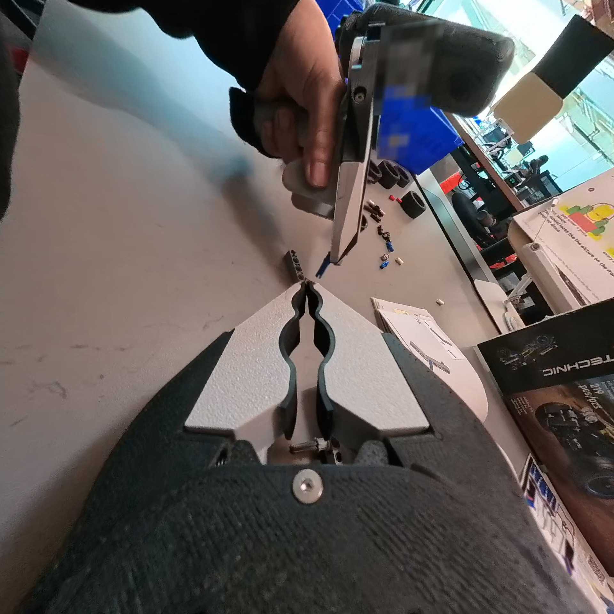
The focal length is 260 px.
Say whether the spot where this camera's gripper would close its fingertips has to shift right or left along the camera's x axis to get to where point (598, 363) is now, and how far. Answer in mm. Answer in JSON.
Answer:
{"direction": "right", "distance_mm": 303}

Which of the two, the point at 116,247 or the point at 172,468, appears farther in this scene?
the point at 116,247

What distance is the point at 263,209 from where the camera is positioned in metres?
0.230

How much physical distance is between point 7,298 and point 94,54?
0.212 meters

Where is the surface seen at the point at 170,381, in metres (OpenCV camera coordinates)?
(-0.040, 0.022, 0.076)

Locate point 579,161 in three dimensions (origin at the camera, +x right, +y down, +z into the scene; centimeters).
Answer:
(472.9, -253.5, 447.3)

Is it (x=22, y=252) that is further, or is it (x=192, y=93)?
(x=192, y=93)

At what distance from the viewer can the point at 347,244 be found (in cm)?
18.2

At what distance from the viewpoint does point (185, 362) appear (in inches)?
5.33

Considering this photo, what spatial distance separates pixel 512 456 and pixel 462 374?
12.4 cm

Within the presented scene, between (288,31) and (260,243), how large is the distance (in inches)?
5.29

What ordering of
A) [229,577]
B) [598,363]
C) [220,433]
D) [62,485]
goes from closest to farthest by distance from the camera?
1. [229,577]
2. [220,433]
3. [62,485]
4. [598,363]

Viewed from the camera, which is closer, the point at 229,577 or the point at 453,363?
the point at 229,577

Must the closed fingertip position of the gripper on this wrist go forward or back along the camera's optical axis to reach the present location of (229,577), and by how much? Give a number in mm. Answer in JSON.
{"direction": "back", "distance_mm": 113}

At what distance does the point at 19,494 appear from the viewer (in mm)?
86

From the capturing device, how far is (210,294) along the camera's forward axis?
0.529 ft

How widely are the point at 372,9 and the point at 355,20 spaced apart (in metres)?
0.013

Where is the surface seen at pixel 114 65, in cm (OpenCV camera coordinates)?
(-15.2, -19.1, 20.4)

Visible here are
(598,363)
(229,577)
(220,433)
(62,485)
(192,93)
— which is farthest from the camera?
(598,363)

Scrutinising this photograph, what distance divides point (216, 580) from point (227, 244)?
0.581 feet

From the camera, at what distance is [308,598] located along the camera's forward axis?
0.038 meters

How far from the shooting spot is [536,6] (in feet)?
13.091

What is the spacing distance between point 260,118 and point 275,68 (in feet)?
0.106

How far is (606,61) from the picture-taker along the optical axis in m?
4.534

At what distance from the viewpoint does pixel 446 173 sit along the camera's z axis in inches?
97.85

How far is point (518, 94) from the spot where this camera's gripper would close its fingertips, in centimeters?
220.6

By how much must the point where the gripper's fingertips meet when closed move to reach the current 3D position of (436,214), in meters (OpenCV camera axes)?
(0.279, -0.186, 0.404)
